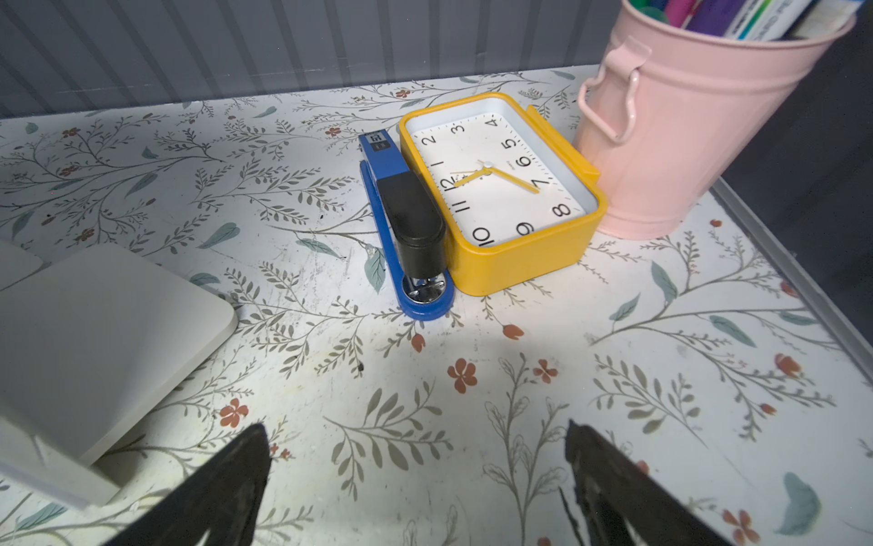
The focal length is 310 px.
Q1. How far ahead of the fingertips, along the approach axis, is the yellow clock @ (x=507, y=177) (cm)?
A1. 15 centimetres

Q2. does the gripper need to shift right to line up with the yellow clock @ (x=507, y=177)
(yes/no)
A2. yes

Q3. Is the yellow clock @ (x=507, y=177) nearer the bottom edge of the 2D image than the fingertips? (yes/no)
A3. no

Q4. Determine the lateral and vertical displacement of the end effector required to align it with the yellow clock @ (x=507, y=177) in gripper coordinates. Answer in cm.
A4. right 6 centimetres, then up 5 centimetres

